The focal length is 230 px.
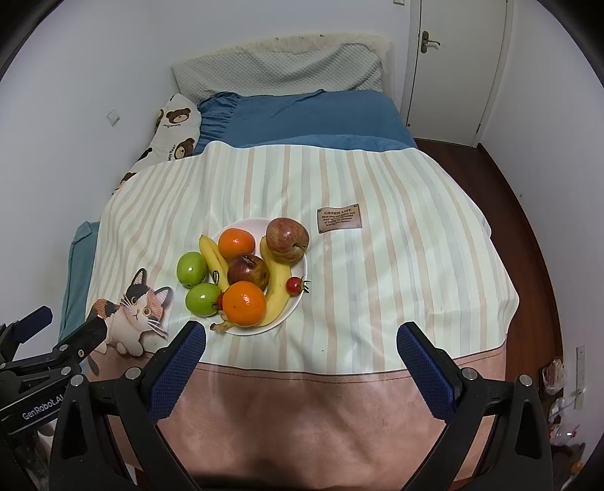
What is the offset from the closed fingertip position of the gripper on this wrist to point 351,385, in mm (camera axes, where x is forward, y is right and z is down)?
(141, 66, 136)

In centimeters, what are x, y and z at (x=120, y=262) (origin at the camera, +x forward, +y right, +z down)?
(37.3, -37.0, 1.6)

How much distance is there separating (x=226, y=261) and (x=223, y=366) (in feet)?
0.56

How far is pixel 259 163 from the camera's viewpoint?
46.7cm

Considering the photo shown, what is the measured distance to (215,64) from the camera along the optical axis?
42.27 inches

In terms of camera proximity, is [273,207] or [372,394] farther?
[273,207]

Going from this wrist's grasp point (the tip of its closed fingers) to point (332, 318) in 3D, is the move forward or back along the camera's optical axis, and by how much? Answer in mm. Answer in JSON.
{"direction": "forward", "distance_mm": 188}

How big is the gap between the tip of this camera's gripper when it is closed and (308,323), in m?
0.21

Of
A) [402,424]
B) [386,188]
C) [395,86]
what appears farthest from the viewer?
[395,86]

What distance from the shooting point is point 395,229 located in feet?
1.16

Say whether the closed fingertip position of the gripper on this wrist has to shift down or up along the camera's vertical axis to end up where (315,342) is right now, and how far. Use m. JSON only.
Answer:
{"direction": "down", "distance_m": 0.086}

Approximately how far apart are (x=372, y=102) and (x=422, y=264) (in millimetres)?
1233

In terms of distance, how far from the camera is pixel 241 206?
0.43 m

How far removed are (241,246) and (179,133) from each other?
3.535 ft

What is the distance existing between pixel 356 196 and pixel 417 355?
1.156ft

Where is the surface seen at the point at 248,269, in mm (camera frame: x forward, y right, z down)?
(331, -75, 21)

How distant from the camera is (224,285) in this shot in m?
0.35

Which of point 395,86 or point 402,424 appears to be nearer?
point 402,424

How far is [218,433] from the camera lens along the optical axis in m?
0.25

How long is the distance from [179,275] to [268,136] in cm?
92.2

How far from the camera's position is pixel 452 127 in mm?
1409

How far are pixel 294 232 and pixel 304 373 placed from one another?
20.0cm

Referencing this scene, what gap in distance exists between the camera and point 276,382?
0.960ft

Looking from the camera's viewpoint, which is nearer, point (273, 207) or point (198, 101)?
point (273, 207)

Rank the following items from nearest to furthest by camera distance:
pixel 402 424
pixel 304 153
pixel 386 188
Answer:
pixel 402 424, pixel 386 188, pixel 304 153

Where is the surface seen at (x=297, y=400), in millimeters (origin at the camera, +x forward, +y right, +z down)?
(276, -4, 201)

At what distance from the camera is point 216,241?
39.7 cm
